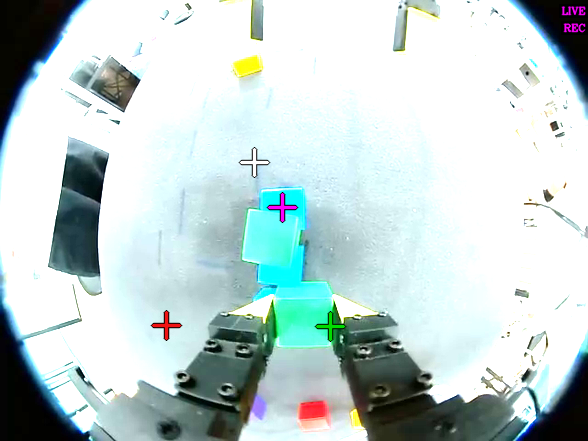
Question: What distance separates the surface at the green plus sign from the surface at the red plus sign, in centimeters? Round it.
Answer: 21

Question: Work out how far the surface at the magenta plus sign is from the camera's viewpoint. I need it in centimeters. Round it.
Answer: 14

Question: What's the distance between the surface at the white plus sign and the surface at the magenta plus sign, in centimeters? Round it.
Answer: 6

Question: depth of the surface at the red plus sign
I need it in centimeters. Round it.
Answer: 17

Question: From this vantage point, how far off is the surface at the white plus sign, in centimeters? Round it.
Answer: 17

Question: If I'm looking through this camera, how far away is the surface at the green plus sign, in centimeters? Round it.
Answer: 9

